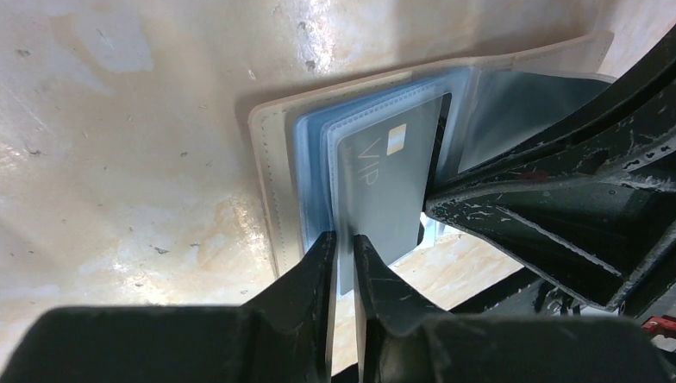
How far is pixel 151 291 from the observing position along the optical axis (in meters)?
0.143

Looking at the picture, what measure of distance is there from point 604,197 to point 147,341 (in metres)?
0.133

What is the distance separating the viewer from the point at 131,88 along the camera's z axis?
9.8cm

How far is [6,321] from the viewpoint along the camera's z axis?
0.124 metres

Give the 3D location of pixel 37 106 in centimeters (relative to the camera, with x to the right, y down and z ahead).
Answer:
(-7.3, -2.1, 9.1)

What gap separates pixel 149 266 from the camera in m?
0.136

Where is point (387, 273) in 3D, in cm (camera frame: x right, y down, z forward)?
(1.3, 2.2, 10.1)

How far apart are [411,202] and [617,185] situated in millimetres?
78

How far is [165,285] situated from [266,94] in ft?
0.281

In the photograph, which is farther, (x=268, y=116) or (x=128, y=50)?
(x=268, y=116)

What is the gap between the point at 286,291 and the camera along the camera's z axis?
0.087 m

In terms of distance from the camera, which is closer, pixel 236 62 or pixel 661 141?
pixel 661 141

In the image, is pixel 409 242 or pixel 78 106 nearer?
pixel 78 106

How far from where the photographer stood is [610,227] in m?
0.124

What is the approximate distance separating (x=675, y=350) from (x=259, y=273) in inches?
5.93

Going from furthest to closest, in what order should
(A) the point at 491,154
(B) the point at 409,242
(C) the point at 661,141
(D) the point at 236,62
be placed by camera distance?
(B) the point at 409,242 → (A) the point at 491,154 → (D) the point at 236,62 → (C) the point at 661,141

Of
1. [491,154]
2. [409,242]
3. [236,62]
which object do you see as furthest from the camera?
[409,242]

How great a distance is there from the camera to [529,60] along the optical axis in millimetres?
148

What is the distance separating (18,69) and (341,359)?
233 mm

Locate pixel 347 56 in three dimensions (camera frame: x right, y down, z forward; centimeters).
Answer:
(0.3, -4.3, 11.9)

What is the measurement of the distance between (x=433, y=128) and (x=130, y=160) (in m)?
0.106

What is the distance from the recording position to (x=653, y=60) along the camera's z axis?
106 mm

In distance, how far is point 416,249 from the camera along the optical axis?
0.665 feet
